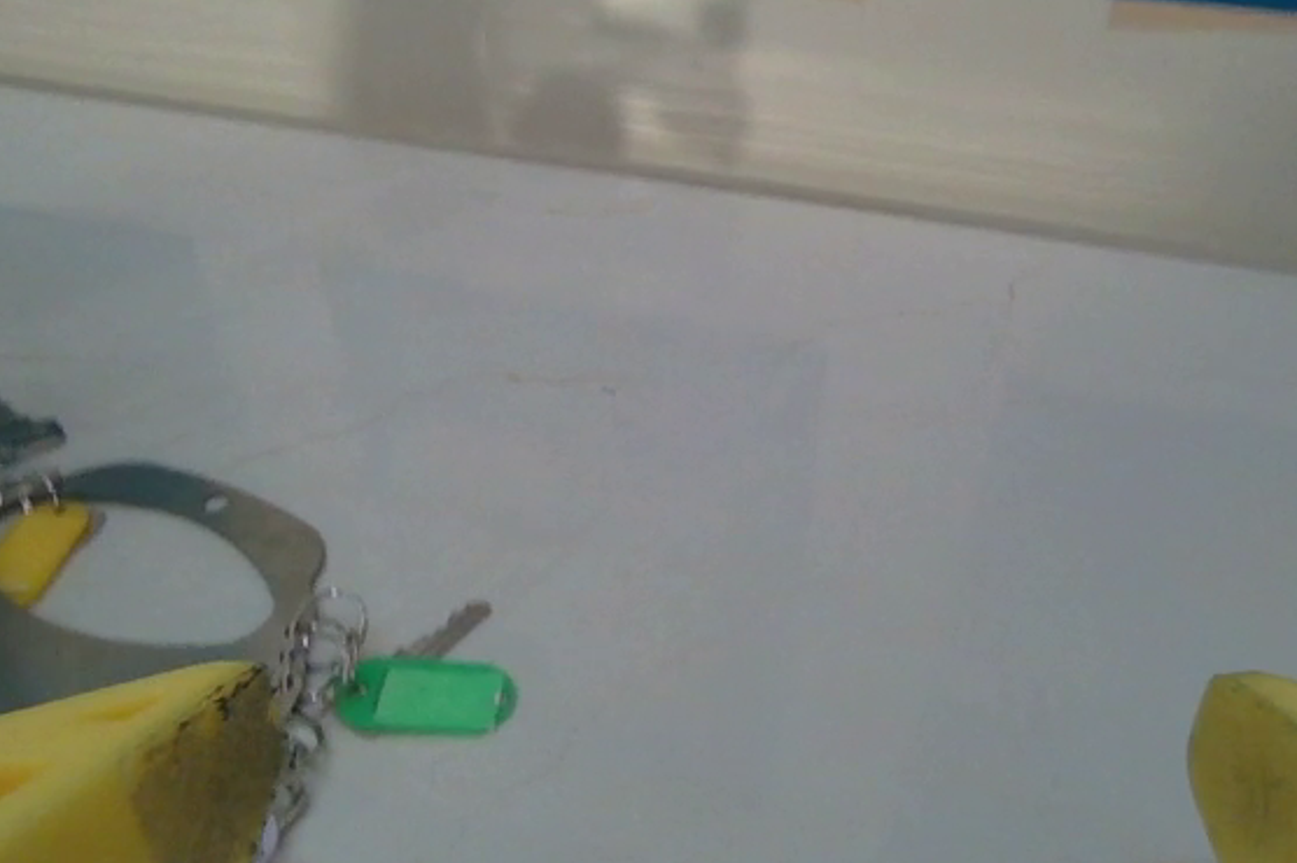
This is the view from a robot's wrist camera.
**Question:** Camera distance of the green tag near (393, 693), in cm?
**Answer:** Approximately 25 cm.

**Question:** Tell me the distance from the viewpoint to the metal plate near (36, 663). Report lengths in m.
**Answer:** 0.26 m from the camera.

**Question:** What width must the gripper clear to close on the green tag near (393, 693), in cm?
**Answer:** That'd be about 2 cm.

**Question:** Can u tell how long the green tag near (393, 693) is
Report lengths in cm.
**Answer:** I'd put the green tag near (393, 693) at 5 cm.

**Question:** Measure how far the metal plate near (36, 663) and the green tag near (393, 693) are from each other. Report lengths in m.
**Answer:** Roughly 0.10 m in a straight line.

